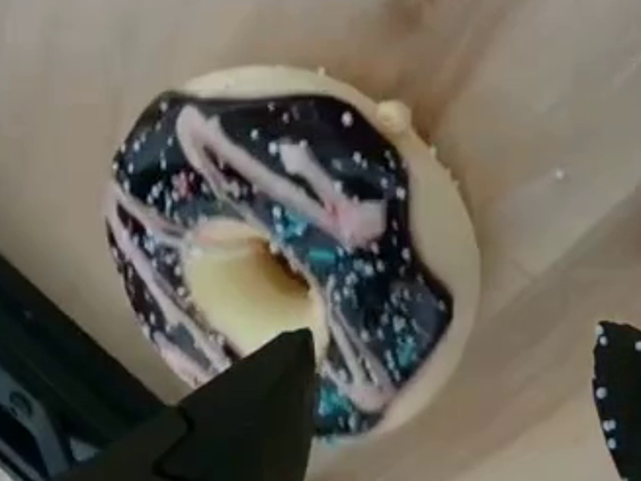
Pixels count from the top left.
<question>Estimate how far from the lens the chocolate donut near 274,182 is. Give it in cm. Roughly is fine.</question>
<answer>12 cm</answer>
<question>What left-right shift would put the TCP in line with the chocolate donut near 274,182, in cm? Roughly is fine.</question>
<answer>3 cm left</answer>
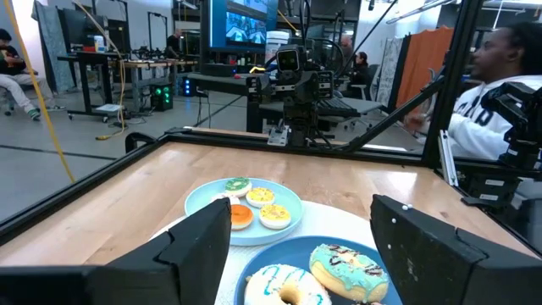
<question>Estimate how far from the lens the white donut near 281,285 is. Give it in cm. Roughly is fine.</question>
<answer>26 cm</answer>
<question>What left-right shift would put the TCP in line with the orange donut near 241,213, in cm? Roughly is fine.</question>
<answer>6 cm left</answer>
